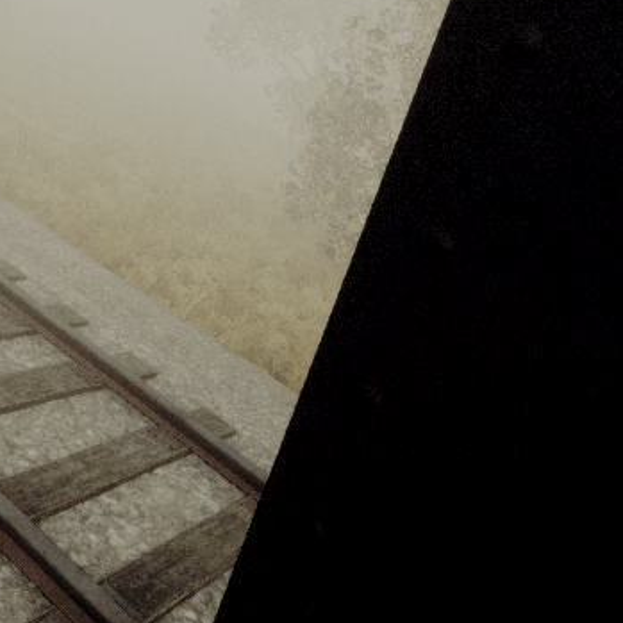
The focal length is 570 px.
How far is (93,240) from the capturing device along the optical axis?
8.96 metres

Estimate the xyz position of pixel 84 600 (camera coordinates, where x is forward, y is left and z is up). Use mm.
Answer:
(3180, 1187, -1549)

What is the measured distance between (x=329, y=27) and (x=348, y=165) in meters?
13.8

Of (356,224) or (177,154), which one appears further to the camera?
(177,154)

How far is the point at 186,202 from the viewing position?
502 inches

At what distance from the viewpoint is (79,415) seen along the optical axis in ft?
16.2

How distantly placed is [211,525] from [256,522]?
3.06m

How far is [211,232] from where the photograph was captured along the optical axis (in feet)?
37.0

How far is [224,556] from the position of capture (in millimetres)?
3908

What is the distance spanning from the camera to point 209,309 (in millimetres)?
8593

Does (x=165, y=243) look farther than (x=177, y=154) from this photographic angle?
No

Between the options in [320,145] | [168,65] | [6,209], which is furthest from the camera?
[168,65]

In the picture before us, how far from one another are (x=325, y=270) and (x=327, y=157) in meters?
3.42

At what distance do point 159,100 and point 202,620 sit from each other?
25473 mm

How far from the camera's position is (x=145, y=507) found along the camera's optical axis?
4.20 metres

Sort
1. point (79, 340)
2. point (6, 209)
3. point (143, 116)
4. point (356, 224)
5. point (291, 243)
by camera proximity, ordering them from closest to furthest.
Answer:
point (79, 340)
point (6, 209)
point (356, 224)
point (291, 243)
point (143, 116)

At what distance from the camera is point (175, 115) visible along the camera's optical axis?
23.4 m

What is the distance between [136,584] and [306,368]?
4.32 m

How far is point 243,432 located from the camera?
537 centimetres

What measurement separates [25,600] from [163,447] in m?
1.57

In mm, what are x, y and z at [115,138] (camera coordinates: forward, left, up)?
(15288, 4704, 4209)

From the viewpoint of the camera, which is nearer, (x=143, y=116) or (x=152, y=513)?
(x=152, y=513)

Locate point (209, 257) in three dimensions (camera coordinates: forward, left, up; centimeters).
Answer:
(1090, 178, 94)
